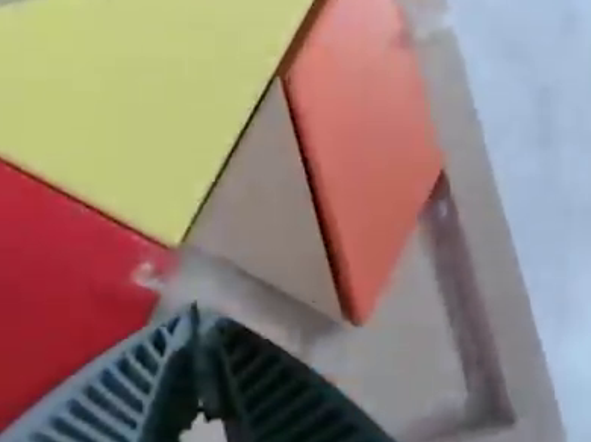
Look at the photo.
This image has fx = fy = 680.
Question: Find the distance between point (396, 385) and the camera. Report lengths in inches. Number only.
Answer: 5.3

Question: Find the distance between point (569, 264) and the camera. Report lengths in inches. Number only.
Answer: 5.8

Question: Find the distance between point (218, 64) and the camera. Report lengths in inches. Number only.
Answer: 4.6

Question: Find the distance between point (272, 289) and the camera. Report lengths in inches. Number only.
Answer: 5.0

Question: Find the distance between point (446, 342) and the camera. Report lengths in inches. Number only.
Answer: 5.4

